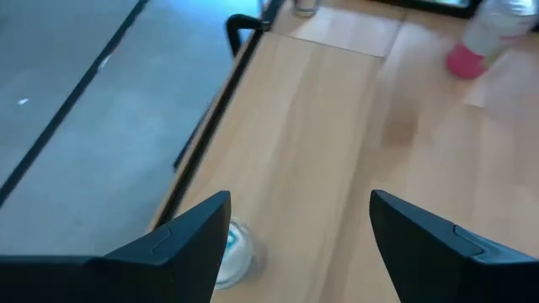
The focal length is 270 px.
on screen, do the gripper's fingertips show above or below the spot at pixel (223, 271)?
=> above
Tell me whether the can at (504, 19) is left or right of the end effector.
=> right
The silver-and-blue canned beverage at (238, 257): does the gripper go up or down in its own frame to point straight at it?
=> down
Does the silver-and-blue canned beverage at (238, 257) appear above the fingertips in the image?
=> no
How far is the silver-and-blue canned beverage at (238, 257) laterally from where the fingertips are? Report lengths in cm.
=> 3.4 centimetres left
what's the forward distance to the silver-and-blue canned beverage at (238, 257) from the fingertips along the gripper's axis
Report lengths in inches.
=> approximately 2.3 inches
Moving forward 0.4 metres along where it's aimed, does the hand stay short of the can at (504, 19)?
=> no
